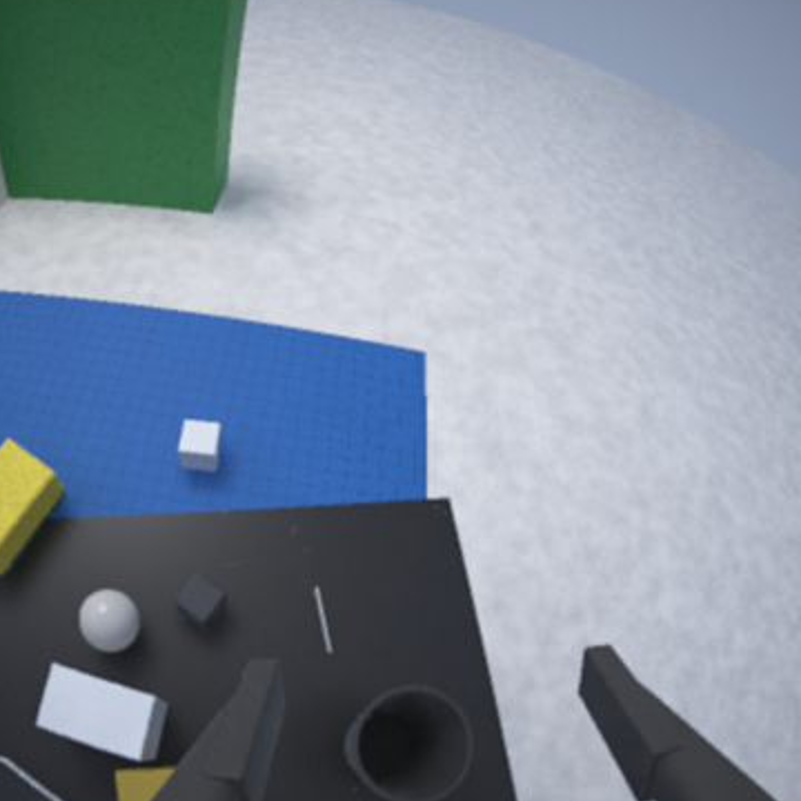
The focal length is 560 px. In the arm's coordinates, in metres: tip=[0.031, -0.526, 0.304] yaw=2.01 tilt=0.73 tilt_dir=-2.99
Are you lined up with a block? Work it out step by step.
Block: pixel (103, 715)
Going straight down, the gripper lands at: (302, 726)
Offset right in the picture ≈ -0.126 m
Offset up in the picture ≈ -0.006 m
Picture right, in the arm's axes = (cos(yaw), sin(yaw)) = (cos(2.01), sin(2.01)) = (-0.425, 0.905)
Picture up, in the arm's axes = (-sin(yaw), cos(yaw)) = (-0.905, -0.425)
Move = offset right × picture right + offset up × picture up = -0.126 × (-0.425, 0.905) + (-0.006) × (-0.905, -0.425) = (0.059, -0.111) m
Target = tip + move = (0.031, -0.526) + (0.059, -0.111) = (0.090, -0.637) m
Distance to move = √(0.059² + (-0.111)²) = 0.126 m
Lined up (within 0.02 m)? 0.126 ≥ 0.02, so no
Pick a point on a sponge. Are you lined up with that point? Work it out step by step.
Sponge: pixel (5, 506)
Going straight down, the gripper lands at: (302, 726)
Offset right in the picture ≈ -0.230 m
Offset up in the picture ≈ 0.130 m
Picture right, in the arm's axes = (cos(yaw), sin(yaw)) = (cos(2.01), sin(2.01)) = (-0.425, 0.905)
Picture up, in the arm's axes = (-sin(yaw), cos(yaw)) = (-0.905, -0.425)
Move = offset right × picture right + offset up × picture up = -0.230 × (-0.425, 0.905) + 0.130 × (-0.905, -0.425) = (-0.020, -0.263) m
Target = tip + move = (0.031, -0.526) + (-0.020, -0.263) = (0.011, -0.789) m
Distance to move = √((-0.020)² + (-0.263)²) = 0.264 m
Lined up (within 0.02 m)? 0.264 ≥ 0.02, so no
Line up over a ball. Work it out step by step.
Ball: pixel (110, 621)
Going straight down, the gripper lands at: (302, 726)
Offset right in the picture ≈ -0.132 m
Offset up in the picture ≈ 0.057 m
Picture right, in the arm's axes = (cos(yaw), sin(yaw)) = (cos(2.01), sin(2.01)) = (-0.425, 0.905)
Picture up, in the arm's axes = (-sin(yaw), cos(yaw)) = (-0.905, -0.425)
Move = offset right × picture right + offset up × picture up = -0.132 × (-0.425, 0.905) + 0.057 × (-0.905, -0.425) = (0.005, -0.144) m
Target = tip + move = (0.031, -0.526) + (0.005, -0.144) = (0.036, -0.670) m
Distance to move = √(0.005² + (-0.144)²) = 0.144 m
Already lined up (within 0.02 m)? 0.144 ≥ 0.02, so no
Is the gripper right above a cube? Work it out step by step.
Cube: pixel (199, 446)
Going straight down, the gripper lands at: (302, 726)
Offset right in the picture ≈ -0.090 m
Offset up in the picture ≈ 0.201 m
Picture right, in the arm's axes = (cos(yaw), sin(yaw)) = (cos(2.01), sin(2.01)) = (-0.425, 0.905)
Picture up, in the arm's axes = (-sin(yaw), cos(yaw)) = (-0.905, -0.425)
Move = offset right × picture right + offset up × picture up = -0.090 × (-0.425, 0.905) + 0.201 × (-0.905, -0.425) = (-0.144, -0.167) m
Target = tip + move = (0.031, -0.526) + (-0.144, -0.167) = (-0.113, -0.693) m
Distance to move = √((-0.144)² + (-0.167)²) = 0.221 m
Lined up (within 0.02 m)? 0.221 ≥ 0.02, so no
